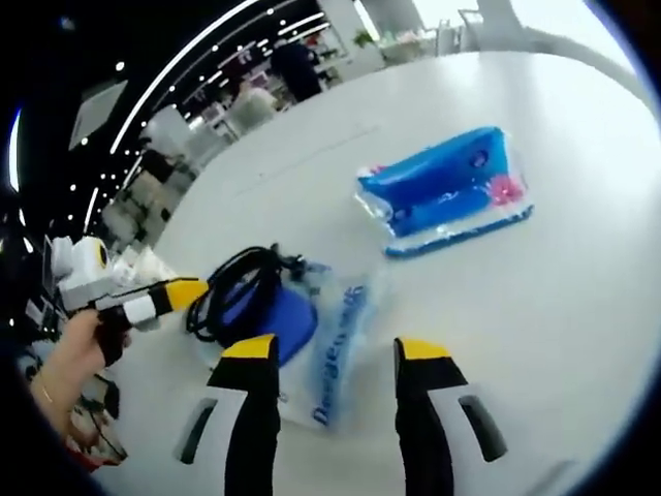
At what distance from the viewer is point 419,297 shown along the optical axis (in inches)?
5.14

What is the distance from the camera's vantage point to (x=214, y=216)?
0.38 metres

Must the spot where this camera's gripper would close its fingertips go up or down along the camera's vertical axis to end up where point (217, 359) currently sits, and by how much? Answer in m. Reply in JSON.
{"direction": "down", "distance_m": 0.056}

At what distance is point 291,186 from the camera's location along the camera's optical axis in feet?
0.98

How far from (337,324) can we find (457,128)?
0.875ft

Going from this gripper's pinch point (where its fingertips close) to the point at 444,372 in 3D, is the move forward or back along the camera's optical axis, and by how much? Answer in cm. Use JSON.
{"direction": "back", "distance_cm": 5.9}

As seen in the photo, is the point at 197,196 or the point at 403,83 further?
the point at 197,196

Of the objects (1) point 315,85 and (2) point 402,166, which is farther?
(1) point 315,85

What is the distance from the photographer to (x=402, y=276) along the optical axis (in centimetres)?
14.6

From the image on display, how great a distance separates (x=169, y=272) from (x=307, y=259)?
25.8 cm

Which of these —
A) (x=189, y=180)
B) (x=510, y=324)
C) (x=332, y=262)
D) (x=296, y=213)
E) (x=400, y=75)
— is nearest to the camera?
(x=510, y=324)

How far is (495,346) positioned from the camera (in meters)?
0.09

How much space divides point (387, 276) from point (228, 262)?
6.81 inches

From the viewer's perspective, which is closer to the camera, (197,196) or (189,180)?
(197,196)

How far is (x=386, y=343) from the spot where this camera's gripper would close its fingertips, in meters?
0.02

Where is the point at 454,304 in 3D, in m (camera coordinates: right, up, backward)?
(0.073, -0.037, -0.116)

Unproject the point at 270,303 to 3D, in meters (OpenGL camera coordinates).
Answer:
(-0.053, -0.049, -0.170)

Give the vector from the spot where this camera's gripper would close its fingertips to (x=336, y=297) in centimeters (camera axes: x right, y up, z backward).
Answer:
(-1.0, 1.6, -3.0)

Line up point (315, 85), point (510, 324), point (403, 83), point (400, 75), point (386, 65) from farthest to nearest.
point (386, 65) > point (315, 85) > point (400, 75) > point (403, 83) > point (510, 324)

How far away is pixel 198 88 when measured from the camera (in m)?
2.14

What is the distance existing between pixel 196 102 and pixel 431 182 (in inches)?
144.70

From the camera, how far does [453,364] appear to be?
73 mm

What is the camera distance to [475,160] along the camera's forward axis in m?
0.14

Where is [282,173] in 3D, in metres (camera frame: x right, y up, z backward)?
(-0.087, 0.117, -0.343)

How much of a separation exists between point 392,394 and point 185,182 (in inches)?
144.83

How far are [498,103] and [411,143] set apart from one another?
0.633 feet

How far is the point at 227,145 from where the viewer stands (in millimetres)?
2387
